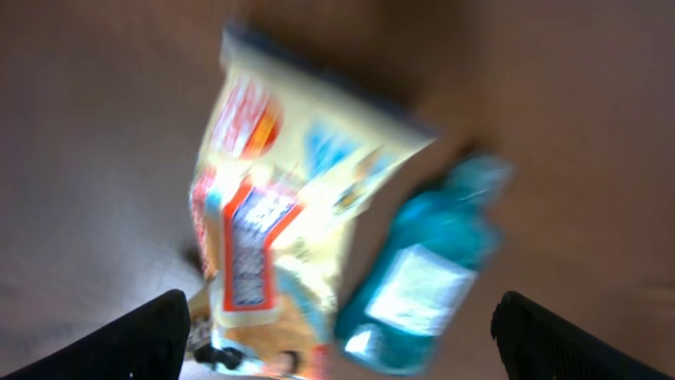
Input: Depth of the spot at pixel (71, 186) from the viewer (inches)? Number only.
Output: 8.4
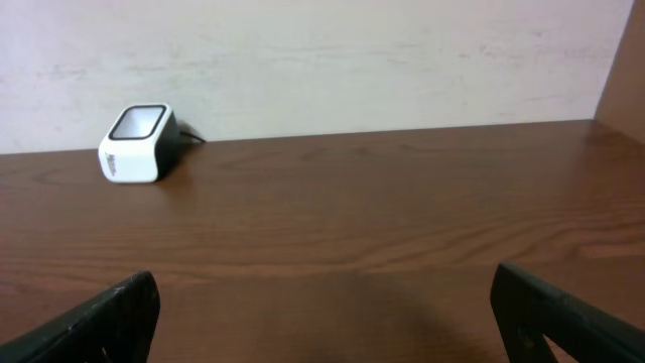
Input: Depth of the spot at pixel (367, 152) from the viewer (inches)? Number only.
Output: 21.3
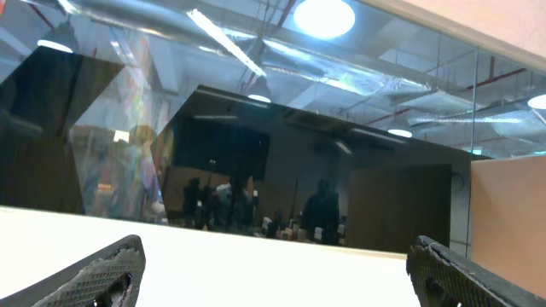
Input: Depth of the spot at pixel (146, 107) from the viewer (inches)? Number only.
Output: 28.7
